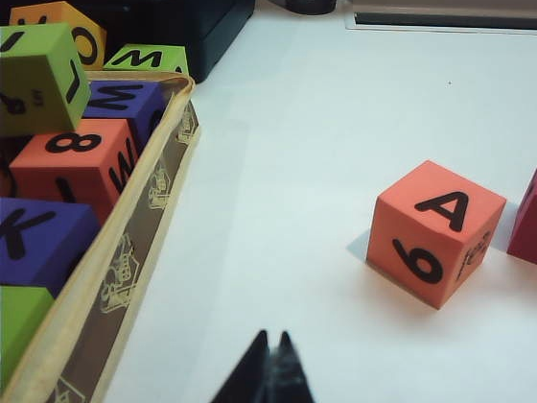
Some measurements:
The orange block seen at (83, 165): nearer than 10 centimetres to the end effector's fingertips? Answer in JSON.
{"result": false}
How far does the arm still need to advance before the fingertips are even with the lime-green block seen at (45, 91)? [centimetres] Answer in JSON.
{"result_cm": 17.4}
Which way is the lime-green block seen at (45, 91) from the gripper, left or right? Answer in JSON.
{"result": "left"}
